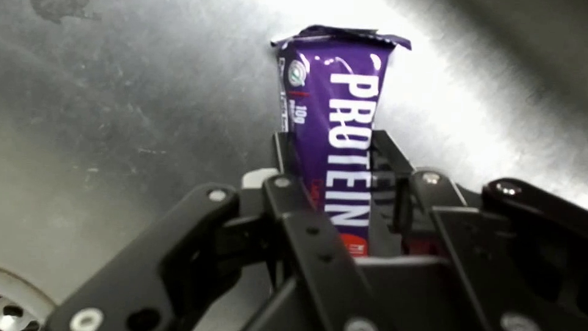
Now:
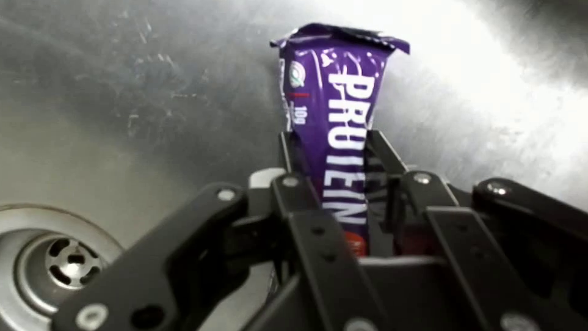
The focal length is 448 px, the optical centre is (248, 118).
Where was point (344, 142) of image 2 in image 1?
moved
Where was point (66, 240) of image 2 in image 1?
[1, 299]
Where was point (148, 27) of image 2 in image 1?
[120, 72]
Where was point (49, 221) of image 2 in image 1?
out of view
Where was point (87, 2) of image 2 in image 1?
[52, 38]
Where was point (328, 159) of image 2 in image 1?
moved
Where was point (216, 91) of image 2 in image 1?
[189, 150]
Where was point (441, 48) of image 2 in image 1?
[437, 125]
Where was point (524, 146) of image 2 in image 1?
hidden
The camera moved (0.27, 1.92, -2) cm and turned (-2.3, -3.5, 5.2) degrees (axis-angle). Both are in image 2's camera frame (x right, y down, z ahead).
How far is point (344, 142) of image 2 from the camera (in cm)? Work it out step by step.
Match in image 1: it moved, so can't triangulate
Estimated depth: about 16.4 cm
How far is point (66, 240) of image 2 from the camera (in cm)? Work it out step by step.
Match in image 1: (1, 299)
Lens distortion: small
Corrected for the turn = (1, 299) rotated by (2.3, 3.5, -5.2) degrees = (55, 293)
Parallax in y = 293 - 240 = 53 px
Pixels from centre = 293 - 118 = 175 px
Depth = (focal length * move down - pixels from centre * move ahead) / parallax = (448 * 1.92 - 175 * (-2)) / 53 = (860.16 - (-350)) / 53 = 1210.16 / 53 = 22.8 cm
